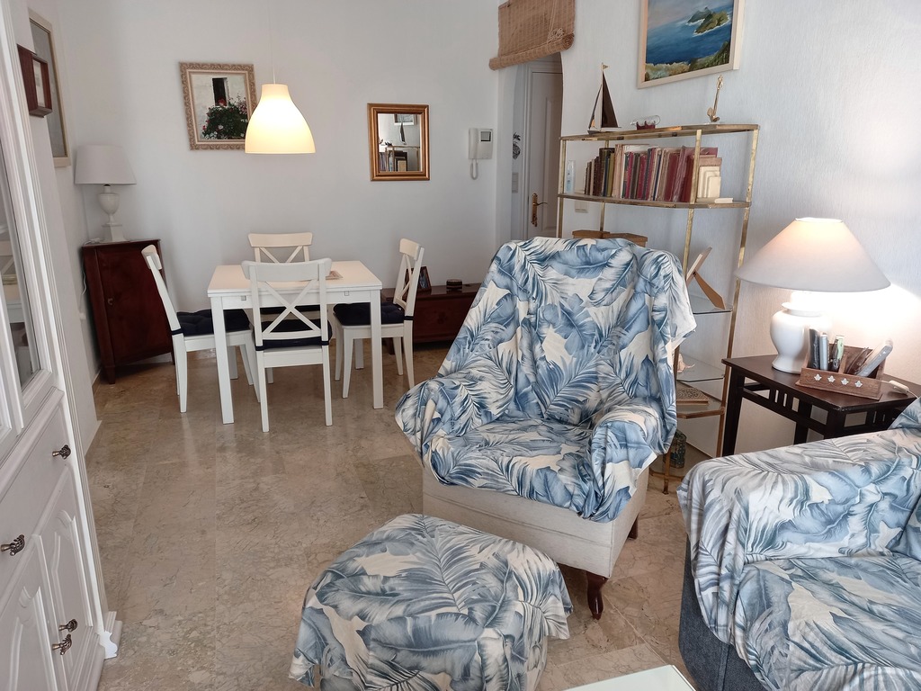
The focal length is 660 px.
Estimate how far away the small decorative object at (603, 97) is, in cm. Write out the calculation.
Edge pixels: (602, 63), (614, 130)
Actual size parallel to the image plane ≈ 33.4 cm
Apparent size = sqrt((614 - 602)^2 + (130 - 63)^2) = 68 px
Distance from the camera = focal length * actual size / apparent size = 660 * 33.4 / 68 = 324.2 cm
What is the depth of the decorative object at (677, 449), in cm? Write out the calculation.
Edge pixels: (678, 429), (674, 468)
Actual size parallel to the image plane ≈ 16.8 cm
Apparent size = sqrt((678 - 674)^2 + (468 - 429)^2) = 39 px
Distance from the camera = focal length * actual size / apparent size = 660 * 16.8 / 39 = 284.3 cm
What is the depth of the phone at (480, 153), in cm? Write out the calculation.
Edge pixels: (476, 127), (476, 179)
Actual size parallel to the image plane ≈ 40.4 cm
Apparent size = 179 - 127 = 52 px
Distance from the camera = focal length * actual size / apparent size = 660 * 40.4 / 52 = 512.8 cm
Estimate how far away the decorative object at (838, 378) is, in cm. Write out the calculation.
Edge pixels: (801, 370), (881, 384)
Actual size parallel to the image plane ≈ 26.9 cm
Apparent size = sqrt((881 - 801)^2 + (384 - 370)^2) = 81 px
Distance from the camera = focal length * actual size / apparent size = 660 * 26.9 / 81 = 219.2 cm
